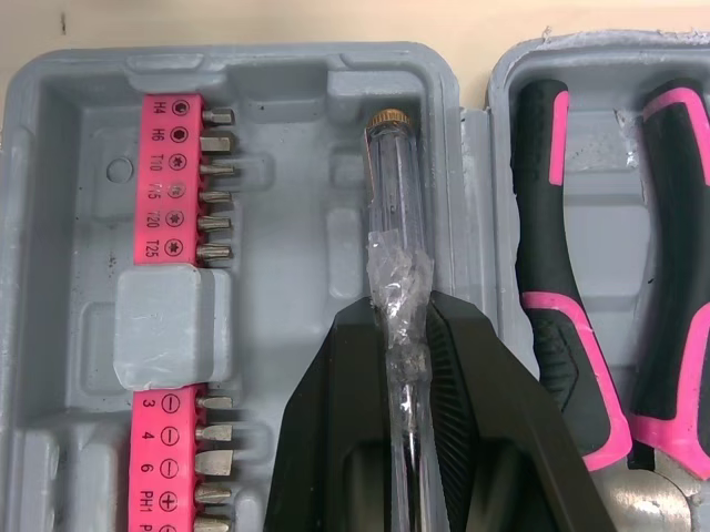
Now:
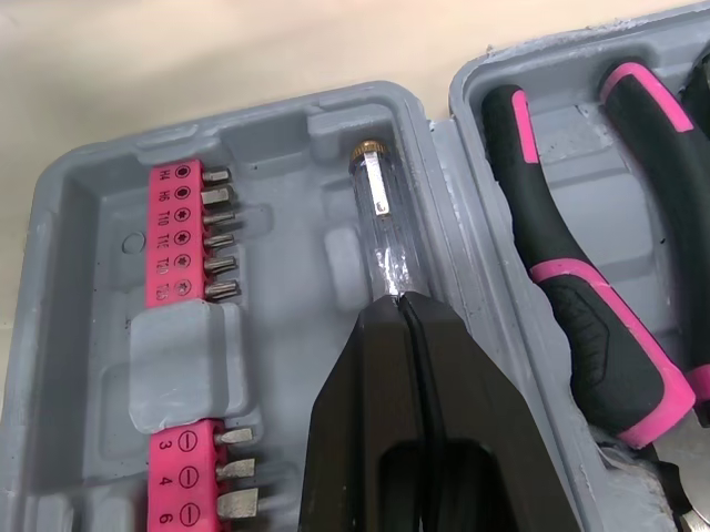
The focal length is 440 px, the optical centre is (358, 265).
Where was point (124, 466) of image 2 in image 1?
[105, 403]
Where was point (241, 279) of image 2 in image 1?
[234, 241]
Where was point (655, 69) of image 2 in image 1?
[707, 96]
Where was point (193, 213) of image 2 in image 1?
[190, 162]
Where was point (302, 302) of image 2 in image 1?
[295, 279]
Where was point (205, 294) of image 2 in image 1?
[197, 256]
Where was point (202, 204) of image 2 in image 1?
[200, 151]
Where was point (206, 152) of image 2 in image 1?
[210, 88]
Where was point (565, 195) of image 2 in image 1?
[576, 215]
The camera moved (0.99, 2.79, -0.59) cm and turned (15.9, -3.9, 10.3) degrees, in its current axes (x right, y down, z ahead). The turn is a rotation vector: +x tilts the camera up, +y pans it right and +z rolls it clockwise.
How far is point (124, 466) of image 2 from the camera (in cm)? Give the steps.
Same point in image 1: (105, 403)
Lens distortion: small
With the camera's turn undone = (105, 403) rotated by (-15.9, 3.9, -10.3) degrees = (152, 594)
Shift in y = 594 - 466 = 128 px
Pixels from centre = 594 - 265 = 329 px
Depth = (focal length × move down - pixels from centre × move ahead) / shift = (440 × 2.79 - 329 × (-0.59)) / 128 = (1227.6 - (-194.11)) / 128 = 1421.71 / 128 = 11.1 cm
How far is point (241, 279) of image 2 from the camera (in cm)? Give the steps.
Same point in image 1: (234, 241)
Lens distortion: small
With the camera's turn undone = (234, 241) rotated by (-15.9, 3.9, -10.3) degrees = (271, 384)
Shift in y = 384 - 279 = 105 px
Pixels from centre = 384 - 265 = 119 px
Depth = (focal length × move down - pixels from centre × move ahead) / shift = (440 × 2.79 - 119 × (-0.59)) / 105 = (1227.6 - (-70.21)) / 105 = 1297.81 / 105 = 12.4 cm
